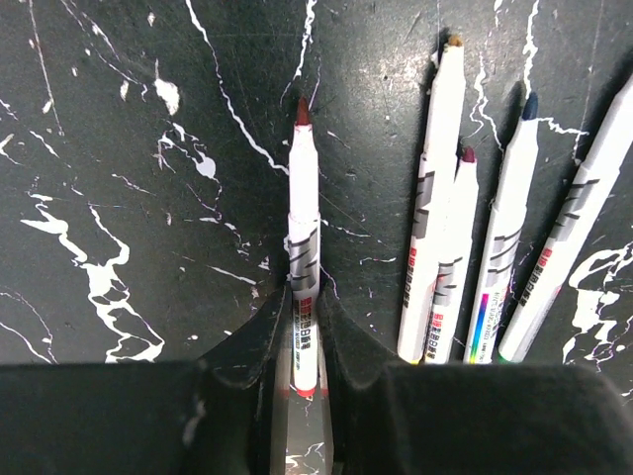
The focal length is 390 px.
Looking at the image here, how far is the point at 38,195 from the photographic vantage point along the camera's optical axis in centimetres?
11.7

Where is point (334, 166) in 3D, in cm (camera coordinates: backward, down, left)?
(-11.6, -2.2, -0.8)

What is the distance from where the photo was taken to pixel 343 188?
0.121 metres

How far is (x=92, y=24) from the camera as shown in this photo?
0.293 feet

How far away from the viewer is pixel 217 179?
0.383 feet

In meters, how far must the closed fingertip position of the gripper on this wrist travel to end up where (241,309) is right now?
0.027

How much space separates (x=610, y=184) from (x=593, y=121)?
0.020m

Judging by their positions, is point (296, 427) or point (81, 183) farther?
point (296, 427)

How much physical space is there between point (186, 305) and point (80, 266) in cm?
3.9

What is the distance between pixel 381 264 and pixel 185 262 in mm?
70

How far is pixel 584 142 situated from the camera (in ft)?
0.374

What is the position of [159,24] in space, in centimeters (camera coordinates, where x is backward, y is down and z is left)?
(-9.0, -5.0, 3.5)

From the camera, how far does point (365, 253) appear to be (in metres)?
0.138

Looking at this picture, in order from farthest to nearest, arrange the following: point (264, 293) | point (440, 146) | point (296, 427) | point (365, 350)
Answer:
point (296, 427) > point (264, 293) > point (440, 146) > point (365, 350)

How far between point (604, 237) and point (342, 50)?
0.117 meters

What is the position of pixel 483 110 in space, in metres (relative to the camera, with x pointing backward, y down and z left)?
(-0.107, -0.036, -0.048)

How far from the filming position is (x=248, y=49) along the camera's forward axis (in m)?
0.094

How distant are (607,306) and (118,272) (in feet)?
0.649

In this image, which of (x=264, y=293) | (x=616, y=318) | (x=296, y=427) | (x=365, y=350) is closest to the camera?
(x=365, y=350)

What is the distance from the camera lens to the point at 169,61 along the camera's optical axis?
0.095m

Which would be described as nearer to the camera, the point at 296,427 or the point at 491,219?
the point at 491,219

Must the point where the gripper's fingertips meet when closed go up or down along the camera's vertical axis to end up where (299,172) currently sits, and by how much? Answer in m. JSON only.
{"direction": "up", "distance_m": 0.038}

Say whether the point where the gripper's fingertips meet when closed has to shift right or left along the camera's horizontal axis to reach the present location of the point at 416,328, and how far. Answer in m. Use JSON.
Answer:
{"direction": "right", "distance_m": 0.044}

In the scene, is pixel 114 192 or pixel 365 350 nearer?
pixel 365 350

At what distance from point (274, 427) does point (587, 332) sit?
17.8cm

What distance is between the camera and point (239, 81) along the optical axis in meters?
0.099

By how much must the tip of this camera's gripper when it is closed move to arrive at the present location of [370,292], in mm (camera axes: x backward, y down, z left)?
(-2, 1, -25)
